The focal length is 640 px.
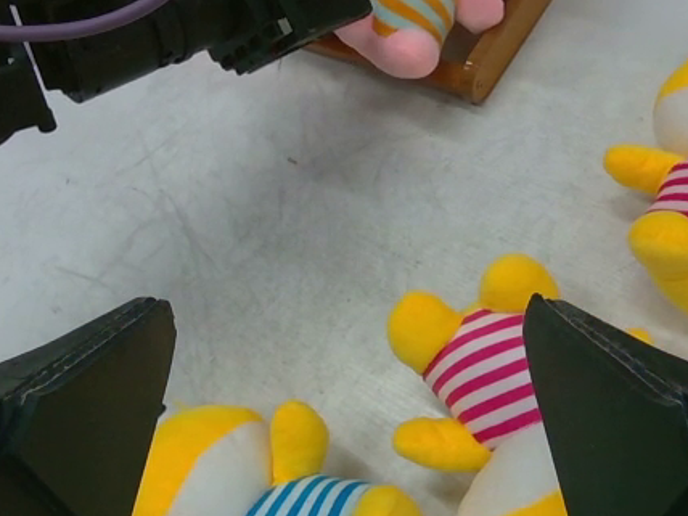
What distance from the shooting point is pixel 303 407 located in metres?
0.341

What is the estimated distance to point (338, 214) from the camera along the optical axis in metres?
0.477

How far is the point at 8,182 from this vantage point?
62.4 cm

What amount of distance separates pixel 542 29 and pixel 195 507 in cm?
42.0

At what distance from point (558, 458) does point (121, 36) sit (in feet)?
0.978

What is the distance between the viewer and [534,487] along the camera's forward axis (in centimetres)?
28.0

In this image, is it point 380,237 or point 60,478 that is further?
point 380,237

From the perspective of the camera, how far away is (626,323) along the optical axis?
0.373 meters

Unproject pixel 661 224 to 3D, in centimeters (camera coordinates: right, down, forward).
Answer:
(16.0, -1.7, 31.6)

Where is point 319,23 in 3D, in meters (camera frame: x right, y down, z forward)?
(-0.016, -0.148, 0.390)

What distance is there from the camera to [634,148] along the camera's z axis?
0.365 m

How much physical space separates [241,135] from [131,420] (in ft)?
1.468

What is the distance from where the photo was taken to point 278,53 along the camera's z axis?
1.272ft

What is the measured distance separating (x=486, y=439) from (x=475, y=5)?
30.4 cm

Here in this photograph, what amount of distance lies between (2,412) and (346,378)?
34.3cm

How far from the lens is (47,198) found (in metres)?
0.594

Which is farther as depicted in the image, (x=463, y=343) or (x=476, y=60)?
(x=476, y=60)

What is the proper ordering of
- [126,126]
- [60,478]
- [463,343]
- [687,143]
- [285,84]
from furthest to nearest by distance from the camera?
[126,126] > [285,84] > [687,143] > [463,343] > [60,478]

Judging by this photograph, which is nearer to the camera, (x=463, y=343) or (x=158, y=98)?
(x=463, y=343)

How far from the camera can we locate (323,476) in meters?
0.336

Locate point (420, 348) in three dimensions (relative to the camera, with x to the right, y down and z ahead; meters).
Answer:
(0.040, 0.047, 0.338)

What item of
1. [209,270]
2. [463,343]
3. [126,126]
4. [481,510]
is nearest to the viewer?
[481,510]

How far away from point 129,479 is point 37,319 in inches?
17.98
